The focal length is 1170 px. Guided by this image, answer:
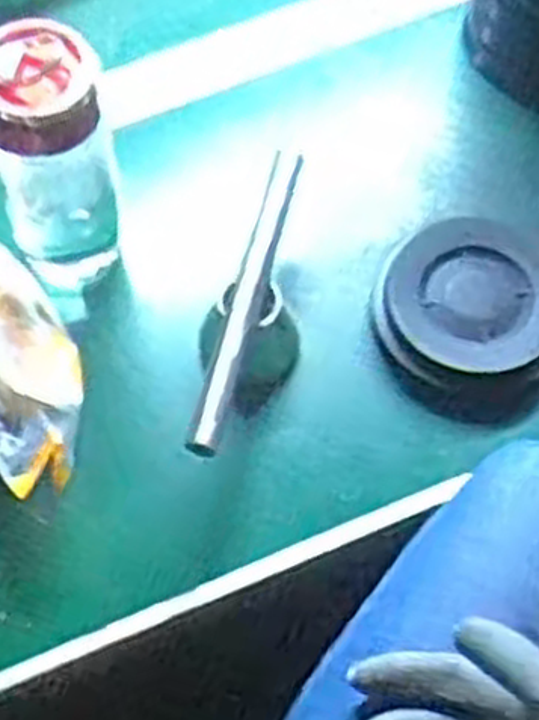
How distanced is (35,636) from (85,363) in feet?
0.565

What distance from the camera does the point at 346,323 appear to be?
0.763 m

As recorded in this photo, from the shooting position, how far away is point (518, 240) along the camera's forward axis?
771 mm

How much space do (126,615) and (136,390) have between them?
0.145 metres

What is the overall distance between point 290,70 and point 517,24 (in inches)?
8.12

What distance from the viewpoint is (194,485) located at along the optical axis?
0.715m

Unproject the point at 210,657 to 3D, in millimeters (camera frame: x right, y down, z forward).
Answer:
(-34, 174, 670)

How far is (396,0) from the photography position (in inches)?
37.13

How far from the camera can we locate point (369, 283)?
30.31 inches

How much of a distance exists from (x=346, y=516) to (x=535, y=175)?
301 millimetres

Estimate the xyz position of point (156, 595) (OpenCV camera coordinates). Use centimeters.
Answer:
(-6.7, 14.0, 68.1)

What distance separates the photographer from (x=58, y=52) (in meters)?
0.629

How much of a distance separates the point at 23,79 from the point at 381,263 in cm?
26.5

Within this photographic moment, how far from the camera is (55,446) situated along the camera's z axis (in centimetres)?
64.4

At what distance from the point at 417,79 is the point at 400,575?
1.726ft

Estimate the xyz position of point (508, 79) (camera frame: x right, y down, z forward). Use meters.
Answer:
(0.181, -0.212, 0.921)

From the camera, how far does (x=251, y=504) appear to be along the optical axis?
716mm

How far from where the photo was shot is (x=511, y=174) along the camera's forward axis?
2.792ft
